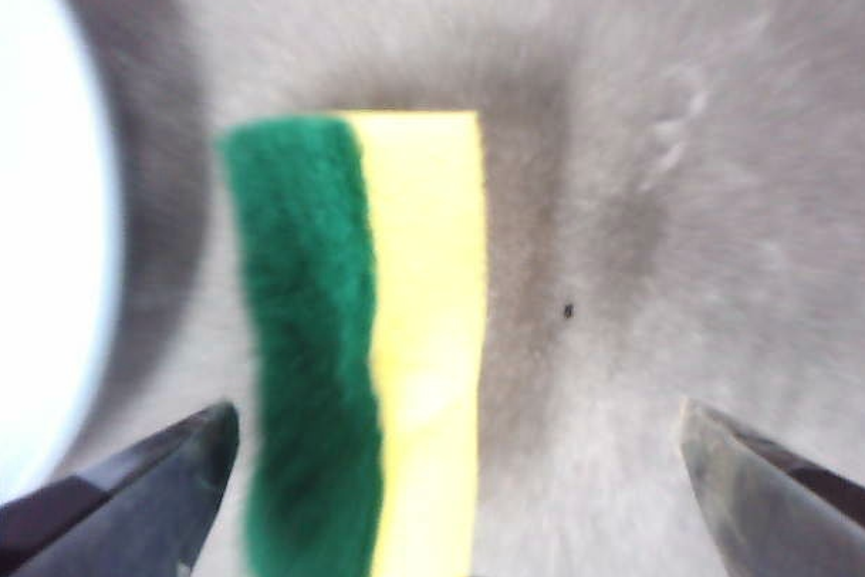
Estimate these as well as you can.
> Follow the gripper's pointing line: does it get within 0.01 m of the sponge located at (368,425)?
No.
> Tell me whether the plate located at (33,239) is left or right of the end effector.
Left.
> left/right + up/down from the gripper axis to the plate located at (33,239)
0.112 m to the left; 0.025 m up.
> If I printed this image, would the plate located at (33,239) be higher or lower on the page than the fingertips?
Higher.
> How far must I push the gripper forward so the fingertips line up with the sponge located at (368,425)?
About 0.008 m.
